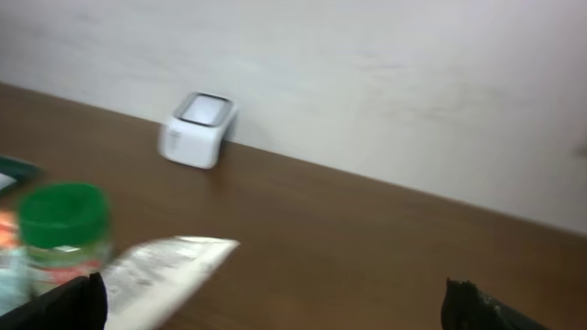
Would you say the green round lid is left or right of the gripper? Answer in a sentence.
Answer: I'm going with left.
Suppose you drive the end effector forward by 11 cm. Would you still come up short of the green round lid? (yes/no)
Answer: yes
